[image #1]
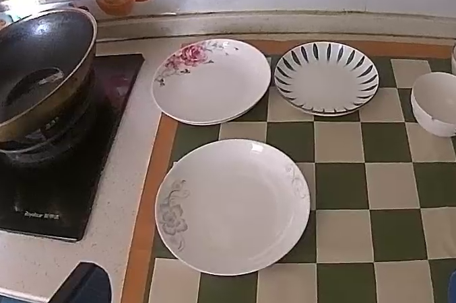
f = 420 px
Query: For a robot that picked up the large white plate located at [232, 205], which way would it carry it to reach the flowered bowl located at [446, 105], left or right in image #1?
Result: right
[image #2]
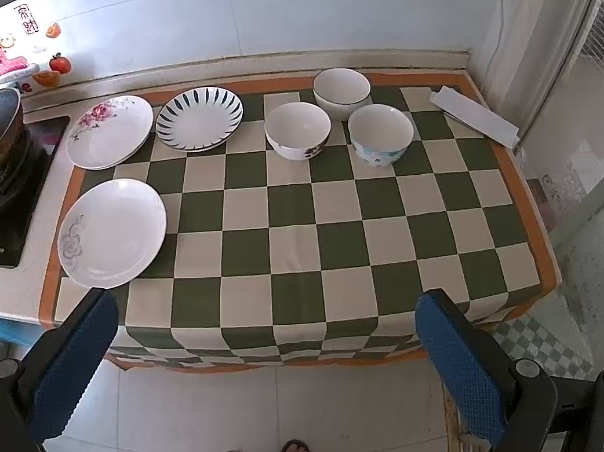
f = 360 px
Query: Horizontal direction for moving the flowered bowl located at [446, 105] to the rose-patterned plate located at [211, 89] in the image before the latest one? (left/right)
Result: left
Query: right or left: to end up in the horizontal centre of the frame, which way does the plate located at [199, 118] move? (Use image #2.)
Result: right
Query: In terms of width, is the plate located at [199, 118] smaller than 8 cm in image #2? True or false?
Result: false
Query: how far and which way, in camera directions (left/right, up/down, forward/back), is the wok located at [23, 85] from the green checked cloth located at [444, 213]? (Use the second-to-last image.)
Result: left: 72.6 cm / up: 21.2 cm / forward: 11.3 cm
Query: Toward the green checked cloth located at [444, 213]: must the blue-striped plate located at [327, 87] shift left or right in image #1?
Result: right
